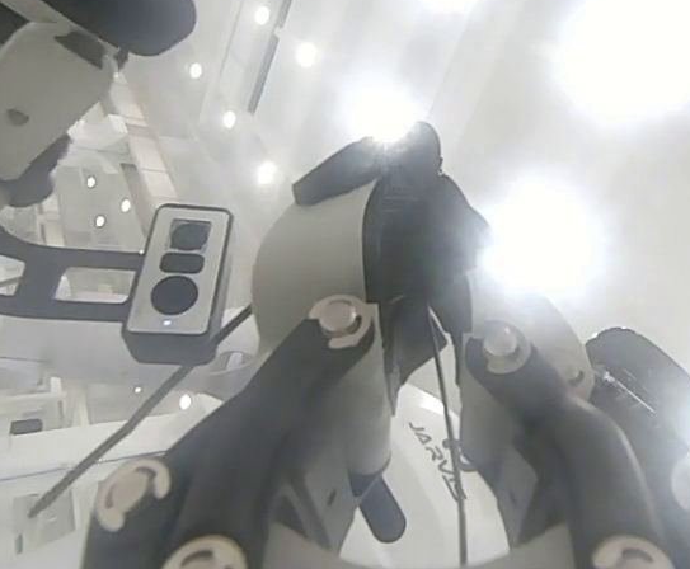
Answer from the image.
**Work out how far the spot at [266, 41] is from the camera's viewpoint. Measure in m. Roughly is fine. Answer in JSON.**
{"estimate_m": 6.44}

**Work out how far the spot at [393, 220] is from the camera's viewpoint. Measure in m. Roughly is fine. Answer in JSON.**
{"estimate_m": 0.11}

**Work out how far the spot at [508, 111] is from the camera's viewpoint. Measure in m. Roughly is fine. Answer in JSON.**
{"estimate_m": 4.12}

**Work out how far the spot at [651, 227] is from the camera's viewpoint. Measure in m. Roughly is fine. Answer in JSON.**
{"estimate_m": 3.41}

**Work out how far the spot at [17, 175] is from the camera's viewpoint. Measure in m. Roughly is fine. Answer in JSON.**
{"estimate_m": 0.18}

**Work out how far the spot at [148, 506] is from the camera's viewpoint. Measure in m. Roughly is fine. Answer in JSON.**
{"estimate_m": 0.08}

